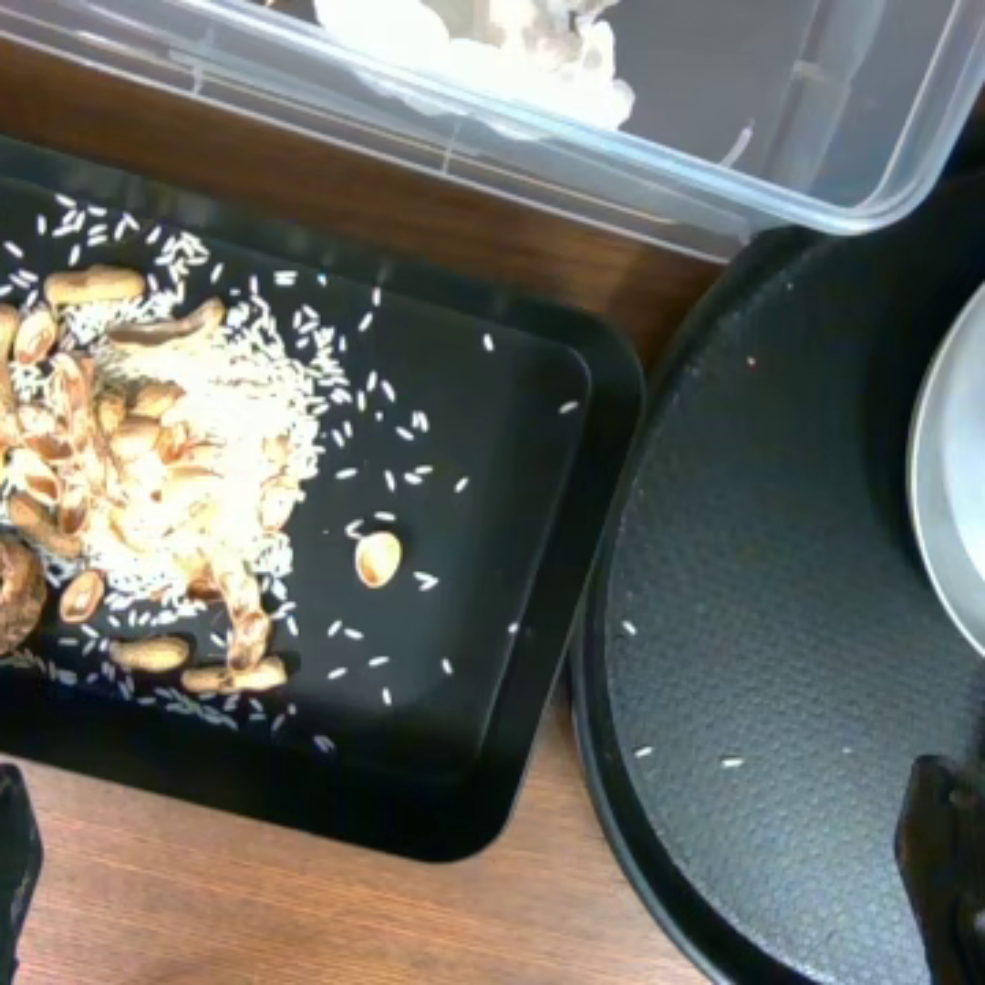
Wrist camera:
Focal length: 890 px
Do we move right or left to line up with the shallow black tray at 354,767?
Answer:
Left, I think.
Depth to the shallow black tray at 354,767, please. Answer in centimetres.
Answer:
Approximately 33 centimeters.
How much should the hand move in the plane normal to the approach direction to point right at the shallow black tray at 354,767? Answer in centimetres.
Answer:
Go 4 centimeters left and 16 centimeters down.
